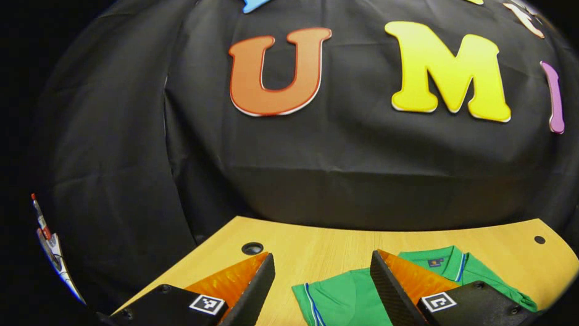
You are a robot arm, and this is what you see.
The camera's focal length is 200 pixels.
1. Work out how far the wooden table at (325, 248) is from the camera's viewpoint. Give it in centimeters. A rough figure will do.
around 39 cm
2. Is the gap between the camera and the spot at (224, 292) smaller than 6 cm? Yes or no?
no
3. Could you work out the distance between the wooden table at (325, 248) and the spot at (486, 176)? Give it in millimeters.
around 457 mm
